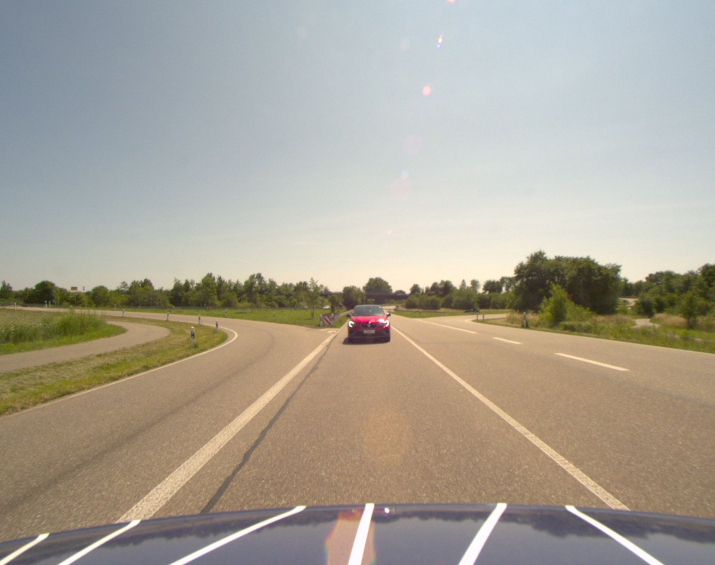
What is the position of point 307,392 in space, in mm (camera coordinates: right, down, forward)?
(-978, 2202, 7660)

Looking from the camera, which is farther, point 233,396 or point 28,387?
point 28,387

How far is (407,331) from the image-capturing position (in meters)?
22.9

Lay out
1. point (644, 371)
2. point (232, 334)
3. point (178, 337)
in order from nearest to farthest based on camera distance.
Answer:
point (644, 371) → point (178, 337) → point (232, 334)

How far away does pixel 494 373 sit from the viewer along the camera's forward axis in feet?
28.4

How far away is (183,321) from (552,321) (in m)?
35.3

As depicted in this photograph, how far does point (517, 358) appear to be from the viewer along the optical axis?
1088cm

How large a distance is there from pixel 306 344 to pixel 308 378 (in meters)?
8.18

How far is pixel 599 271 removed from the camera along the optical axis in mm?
43502

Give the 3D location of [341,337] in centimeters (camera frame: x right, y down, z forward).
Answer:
(-81, 289, 2013)

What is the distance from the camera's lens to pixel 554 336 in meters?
17.6

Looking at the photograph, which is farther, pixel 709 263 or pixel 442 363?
pixel 709 263

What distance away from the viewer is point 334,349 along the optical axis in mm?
15081

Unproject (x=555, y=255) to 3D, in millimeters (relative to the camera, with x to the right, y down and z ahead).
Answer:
(25683, -3332, 49924)

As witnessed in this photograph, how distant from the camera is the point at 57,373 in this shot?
11.3 m

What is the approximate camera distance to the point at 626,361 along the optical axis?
10.0 m

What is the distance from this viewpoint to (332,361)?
11719 mm

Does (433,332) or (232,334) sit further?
(232,334)

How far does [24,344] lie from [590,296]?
4767 centimetres

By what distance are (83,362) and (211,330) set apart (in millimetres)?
17652

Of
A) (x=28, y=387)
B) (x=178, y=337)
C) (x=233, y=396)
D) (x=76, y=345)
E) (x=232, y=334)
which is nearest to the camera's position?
(x=233, y=396)

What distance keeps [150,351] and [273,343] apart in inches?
204

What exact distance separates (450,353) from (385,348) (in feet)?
9.37
